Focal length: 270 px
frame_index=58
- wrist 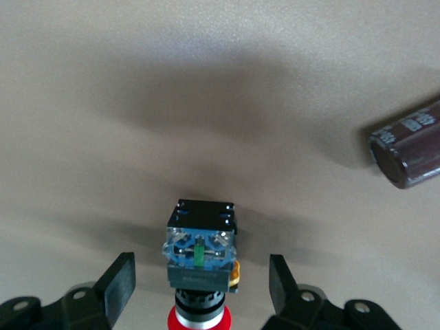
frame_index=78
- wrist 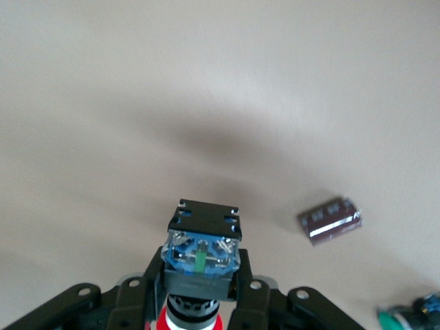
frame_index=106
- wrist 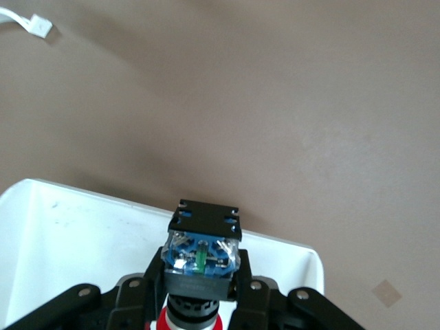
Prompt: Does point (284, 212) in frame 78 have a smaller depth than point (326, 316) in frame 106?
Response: Nope.

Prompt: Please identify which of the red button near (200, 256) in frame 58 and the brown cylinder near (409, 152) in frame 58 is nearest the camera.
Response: The brown cylinder.

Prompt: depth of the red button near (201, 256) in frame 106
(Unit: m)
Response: Approximately 0.126m.

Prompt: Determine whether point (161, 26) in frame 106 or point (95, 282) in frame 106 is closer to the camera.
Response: Point (95, 282) in frame 106.

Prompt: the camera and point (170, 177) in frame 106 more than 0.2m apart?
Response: Yep.

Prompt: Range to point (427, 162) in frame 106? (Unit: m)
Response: Approximately 0.326m.

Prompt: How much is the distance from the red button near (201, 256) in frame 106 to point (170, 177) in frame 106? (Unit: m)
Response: Approximately 0.250m.

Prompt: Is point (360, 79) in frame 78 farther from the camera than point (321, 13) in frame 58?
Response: Yep.

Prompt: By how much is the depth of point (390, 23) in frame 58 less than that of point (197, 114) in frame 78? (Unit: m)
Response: 0.140m.

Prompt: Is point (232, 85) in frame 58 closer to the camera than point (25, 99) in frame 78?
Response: Yep.

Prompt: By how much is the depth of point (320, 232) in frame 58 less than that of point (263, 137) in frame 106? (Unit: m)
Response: 0.194m.

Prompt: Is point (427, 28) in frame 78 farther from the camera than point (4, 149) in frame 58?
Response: Yep.

